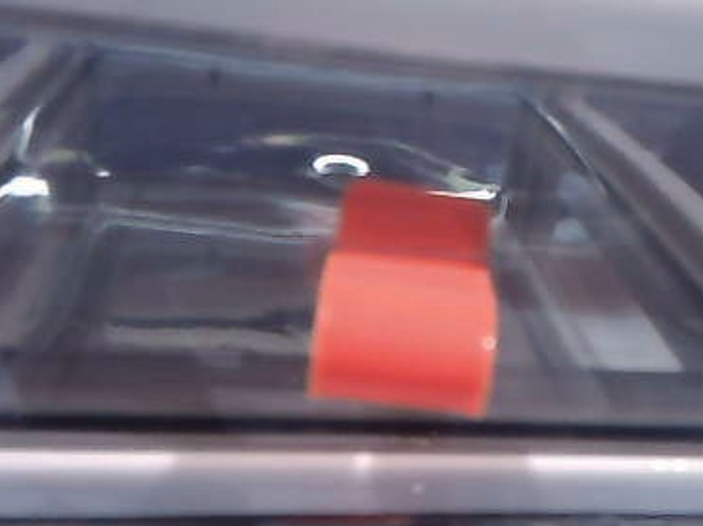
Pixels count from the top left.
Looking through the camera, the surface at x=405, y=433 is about 0.10 meters away.
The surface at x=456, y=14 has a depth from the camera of 0.08 meters.
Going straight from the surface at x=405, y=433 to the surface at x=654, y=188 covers 0.04 meters.
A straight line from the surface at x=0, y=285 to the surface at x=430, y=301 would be 0.04 meters long.
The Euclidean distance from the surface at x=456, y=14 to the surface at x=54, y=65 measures 0.03 meters.
